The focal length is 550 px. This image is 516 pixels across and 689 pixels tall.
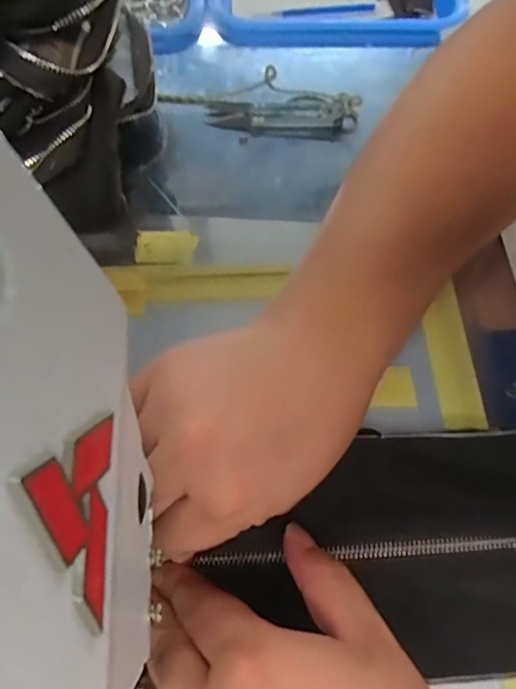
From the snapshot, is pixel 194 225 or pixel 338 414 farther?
pixel 194 225

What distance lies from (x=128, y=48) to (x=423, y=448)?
1.098ft

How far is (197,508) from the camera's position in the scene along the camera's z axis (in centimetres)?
21.7

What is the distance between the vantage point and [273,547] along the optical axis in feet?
0.922

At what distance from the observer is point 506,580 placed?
275mm

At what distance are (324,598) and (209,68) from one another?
0.391 metres

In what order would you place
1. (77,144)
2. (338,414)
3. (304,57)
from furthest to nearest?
(304,57) > (77,144) > (338,414)

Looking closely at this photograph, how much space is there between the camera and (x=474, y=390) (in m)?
0.320

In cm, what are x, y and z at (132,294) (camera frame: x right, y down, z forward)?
(-8.0, -3.1, 35.0)

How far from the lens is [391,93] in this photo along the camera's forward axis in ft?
1.469

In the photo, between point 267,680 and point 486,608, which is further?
point 486,608

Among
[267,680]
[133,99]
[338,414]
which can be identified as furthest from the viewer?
[133,99]

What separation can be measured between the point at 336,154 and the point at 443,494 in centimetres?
25.5

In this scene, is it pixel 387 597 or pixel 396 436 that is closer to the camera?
pixel 387 597

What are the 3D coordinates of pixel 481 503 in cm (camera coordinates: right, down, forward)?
(11.9, 8.5, 29.4)

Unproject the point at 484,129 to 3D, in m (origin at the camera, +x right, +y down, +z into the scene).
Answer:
(0.122, -0.115, 0.297)

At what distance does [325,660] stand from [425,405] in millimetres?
164

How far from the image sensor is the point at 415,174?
30.0 centimetres

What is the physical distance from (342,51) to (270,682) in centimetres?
44.7

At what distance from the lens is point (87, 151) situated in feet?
1.118

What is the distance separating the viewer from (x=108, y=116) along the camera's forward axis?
0.352 meters

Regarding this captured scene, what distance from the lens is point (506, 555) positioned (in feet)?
0.916

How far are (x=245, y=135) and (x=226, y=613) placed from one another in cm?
33.0
